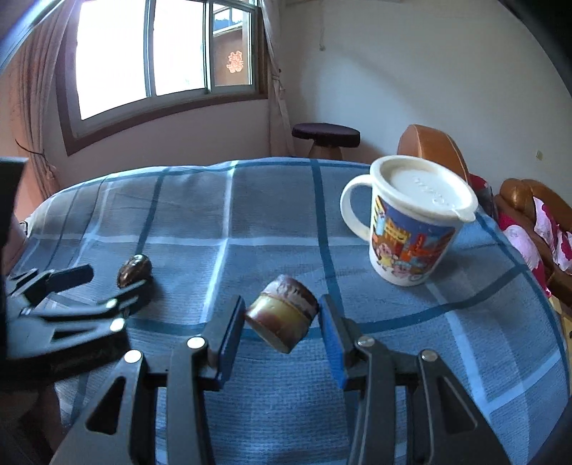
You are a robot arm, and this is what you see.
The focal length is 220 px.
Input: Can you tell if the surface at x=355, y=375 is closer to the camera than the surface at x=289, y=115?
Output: yes
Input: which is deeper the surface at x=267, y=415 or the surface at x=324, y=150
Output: the surface at x=324, y=150
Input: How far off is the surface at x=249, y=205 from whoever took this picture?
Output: 24.2 cm
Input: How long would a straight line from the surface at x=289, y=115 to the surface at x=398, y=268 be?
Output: 252.2 cm
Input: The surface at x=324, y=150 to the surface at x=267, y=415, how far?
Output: 196.3 cm
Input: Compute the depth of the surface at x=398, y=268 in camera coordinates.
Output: 16.9 cm
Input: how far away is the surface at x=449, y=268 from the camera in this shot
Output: 17.4 cm
